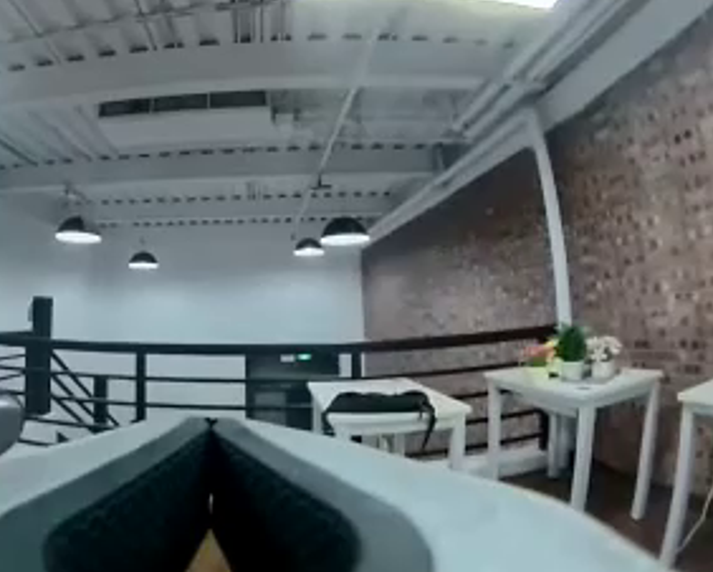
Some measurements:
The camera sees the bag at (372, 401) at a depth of 66in.
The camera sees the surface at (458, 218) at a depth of 174in.
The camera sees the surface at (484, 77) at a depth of 103in.
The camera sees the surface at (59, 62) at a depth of 73in.
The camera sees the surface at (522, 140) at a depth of 125in.
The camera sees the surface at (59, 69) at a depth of 73in.
